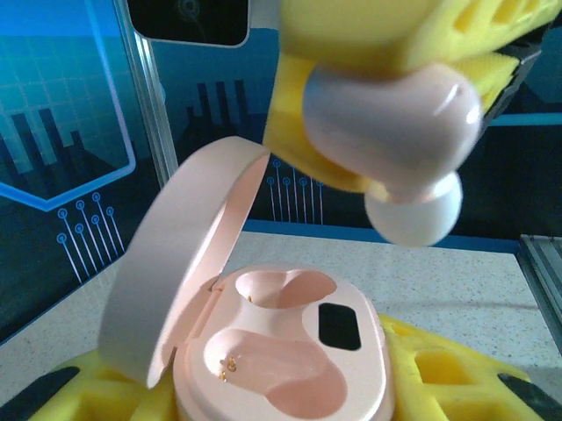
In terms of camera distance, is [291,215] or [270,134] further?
[291,215]

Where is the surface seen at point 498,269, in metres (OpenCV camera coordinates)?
(0.335, 0.092, 0.522)

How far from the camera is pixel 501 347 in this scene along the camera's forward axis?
393 millimetres

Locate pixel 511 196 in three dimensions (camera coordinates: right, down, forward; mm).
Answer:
(394, -24, 579)

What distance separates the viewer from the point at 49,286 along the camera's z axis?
57.4 centimetres

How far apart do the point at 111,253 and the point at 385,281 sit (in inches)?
20.93

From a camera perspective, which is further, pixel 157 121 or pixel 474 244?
pixel 157 121

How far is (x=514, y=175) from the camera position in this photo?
56.4 centimetres

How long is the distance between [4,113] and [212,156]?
596 mm

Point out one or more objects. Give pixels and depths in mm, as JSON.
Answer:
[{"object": "open pink charging case", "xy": [290, 351], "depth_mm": 62}, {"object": "pinkish-white earbud", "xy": [387, 123], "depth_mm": 36}]

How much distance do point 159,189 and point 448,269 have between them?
0.63 m

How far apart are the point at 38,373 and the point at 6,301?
154 mm

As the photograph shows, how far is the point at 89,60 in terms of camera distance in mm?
613

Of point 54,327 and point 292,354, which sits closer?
point 292,354

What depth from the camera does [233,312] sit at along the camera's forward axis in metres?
0.07

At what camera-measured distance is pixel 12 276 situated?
1.705 feet

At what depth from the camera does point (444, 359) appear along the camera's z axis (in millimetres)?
66

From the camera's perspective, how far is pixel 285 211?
75.4 centimetres
